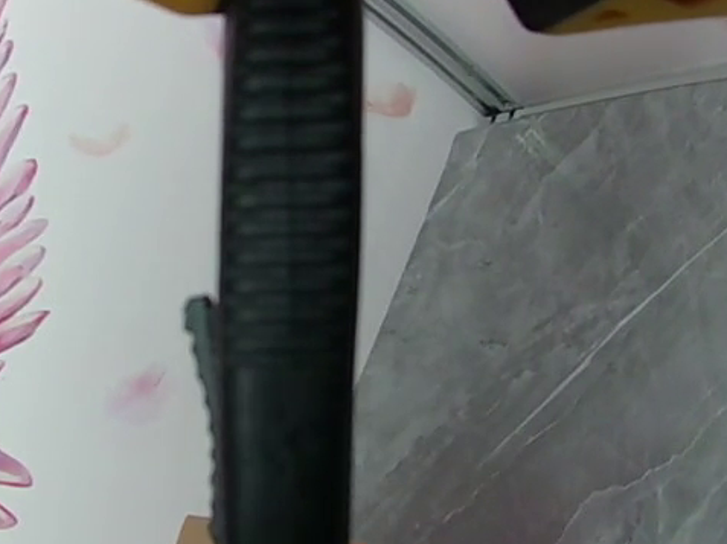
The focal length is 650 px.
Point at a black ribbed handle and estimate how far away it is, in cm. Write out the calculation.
Position in the image: (291, 144)
Opposite edges: (220, 303), (356, 307)
Size in the image = sqrt((356 - 220)^2 + (307 - 303)^2) = 136 px
Actual size ≈ 1.3 cm
Distance = focal length * actual size / size in the image = 650 * 1.3 / 136 = 6.2 cm
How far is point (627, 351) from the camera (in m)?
0.402
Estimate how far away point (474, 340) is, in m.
0.542
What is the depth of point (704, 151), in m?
0.397
